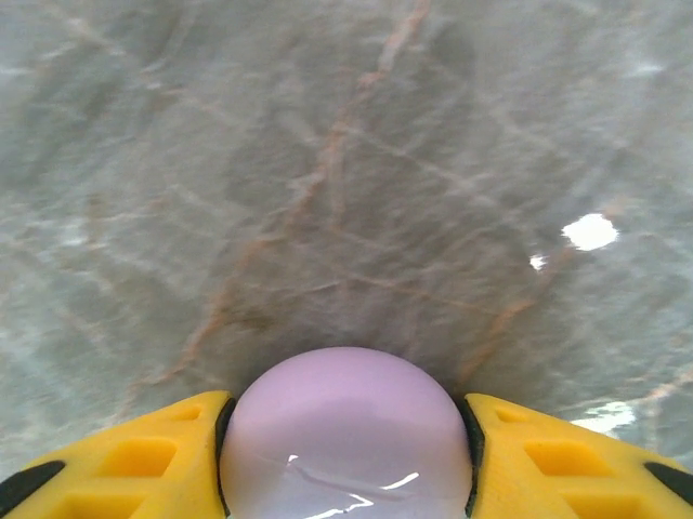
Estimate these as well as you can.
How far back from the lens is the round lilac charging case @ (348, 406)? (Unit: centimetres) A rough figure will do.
7 centimetres

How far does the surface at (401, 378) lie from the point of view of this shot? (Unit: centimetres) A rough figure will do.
8 centimetres

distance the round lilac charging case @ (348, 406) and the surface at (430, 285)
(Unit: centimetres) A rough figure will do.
3 centimetres

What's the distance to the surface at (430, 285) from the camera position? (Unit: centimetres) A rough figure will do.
8 centimetres

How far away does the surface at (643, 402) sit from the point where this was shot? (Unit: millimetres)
89 millimetres

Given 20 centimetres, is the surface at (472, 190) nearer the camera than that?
yes

